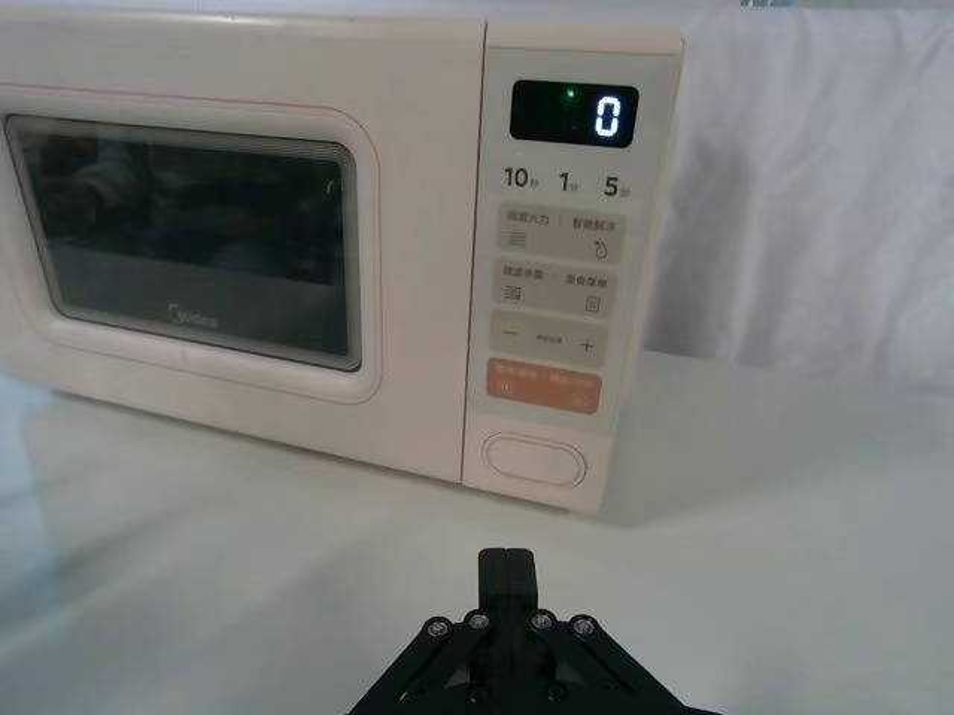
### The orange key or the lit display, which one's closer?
The lit display.

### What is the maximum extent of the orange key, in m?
Roughly 0.060 m.

